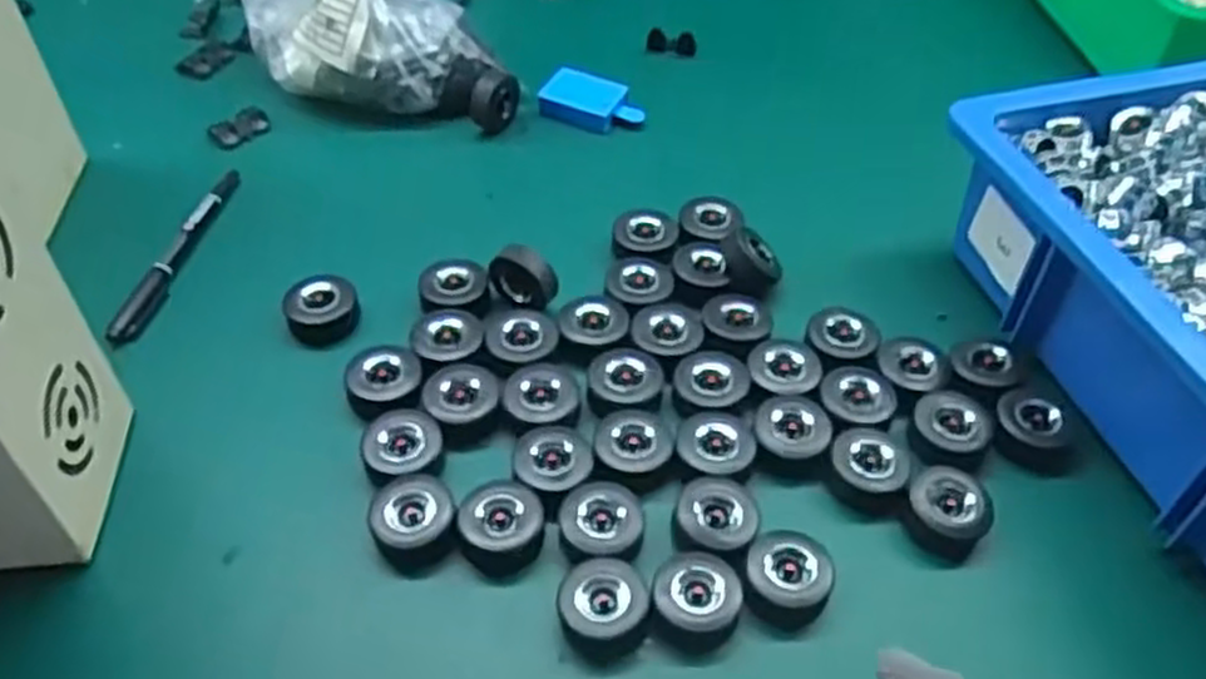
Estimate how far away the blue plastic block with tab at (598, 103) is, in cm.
64.6
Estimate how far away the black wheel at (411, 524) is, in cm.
43.1
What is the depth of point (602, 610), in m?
0.391
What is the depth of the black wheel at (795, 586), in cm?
41.4
